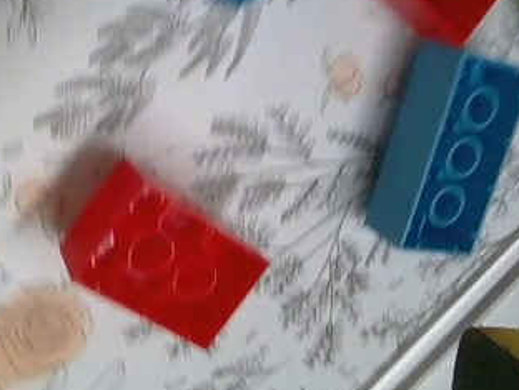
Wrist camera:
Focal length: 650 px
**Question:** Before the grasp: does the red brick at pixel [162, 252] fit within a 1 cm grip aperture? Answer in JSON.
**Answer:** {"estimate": false}

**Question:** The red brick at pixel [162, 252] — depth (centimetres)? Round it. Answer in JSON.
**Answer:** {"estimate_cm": 17}

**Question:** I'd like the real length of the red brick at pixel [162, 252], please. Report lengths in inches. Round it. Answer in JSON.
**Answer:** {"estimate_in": 2}

